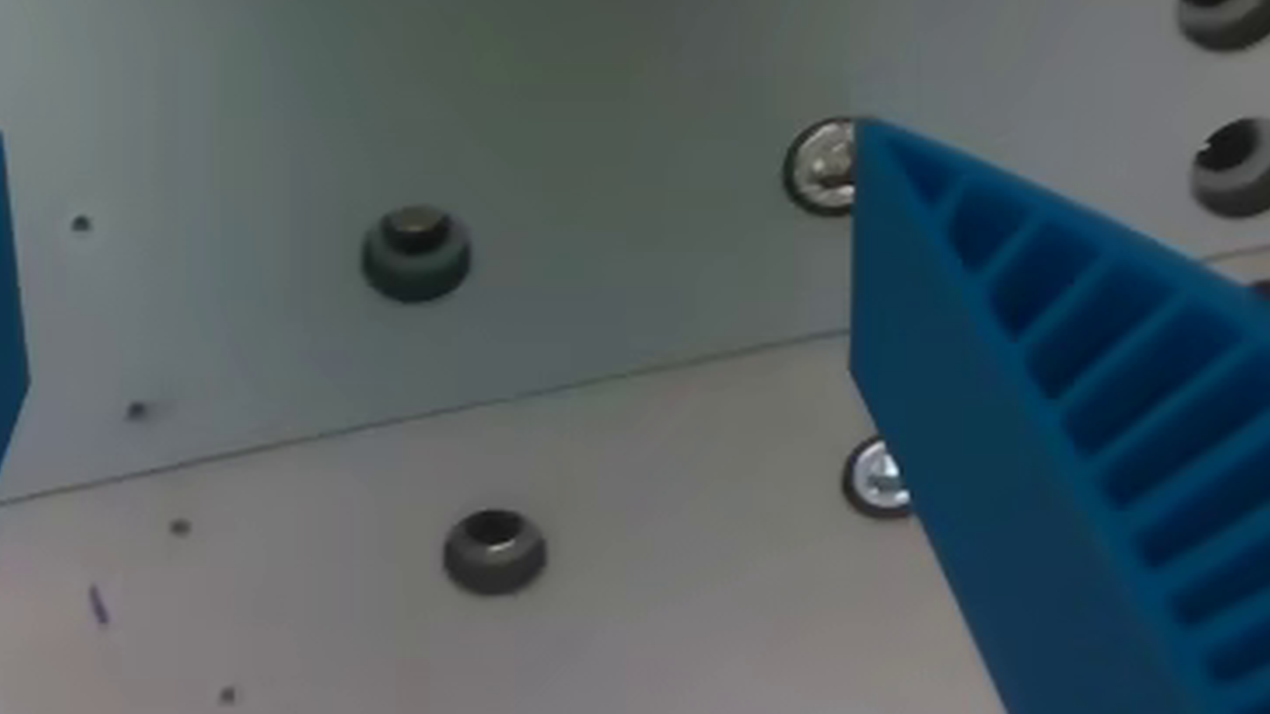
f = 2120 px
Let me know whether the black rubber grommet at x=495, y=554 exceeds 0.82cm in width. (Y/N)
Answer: Y
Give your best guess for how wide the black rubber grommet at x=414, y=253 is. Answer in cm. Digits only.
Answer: 1.8
